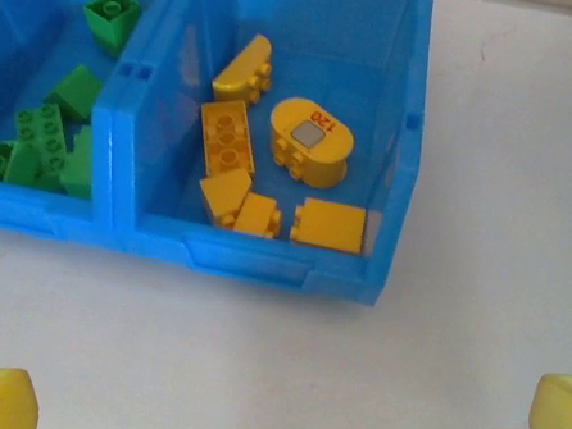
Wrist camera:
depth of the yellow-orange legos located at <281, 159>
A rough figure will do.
0.36 m.

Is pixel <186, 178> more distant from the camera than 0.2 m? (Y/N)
Y.

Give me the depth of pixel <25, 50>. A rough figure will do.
0.39 m.

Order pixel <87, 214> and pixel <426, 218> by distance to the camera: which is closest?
Pixel <87, 214>.

